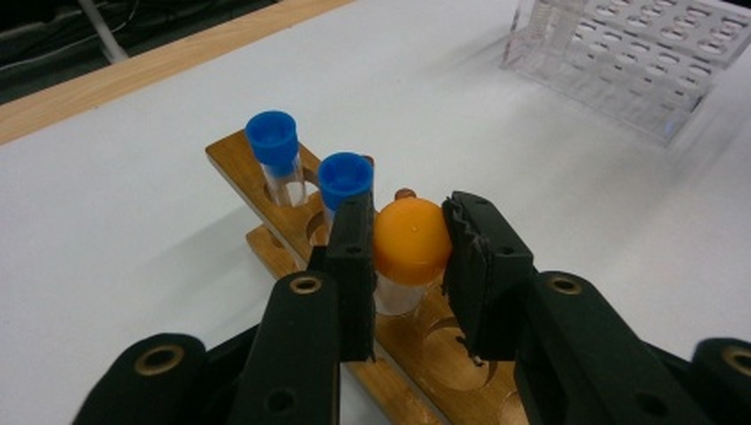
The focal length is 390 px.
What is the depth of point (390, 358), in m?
0.118
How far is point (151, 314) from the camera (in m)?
0.214
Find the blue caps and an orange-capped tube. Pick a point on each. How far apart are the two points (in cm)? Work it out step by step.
Blue caps: at (344, 177), depth ≈ 10.5 cm
Orange-capped tube: at (410, 247), depth ≈ 8.6 cm
Gap across the image ≈ 2.4 cm
Depth gap = 10.5 - 8.6 = 1.9 cm
Distance = √(gap across the image² + depth gap²) = √(2.4² + 1.9²) = 3.1 cm
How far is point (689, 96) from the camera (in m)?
0.268
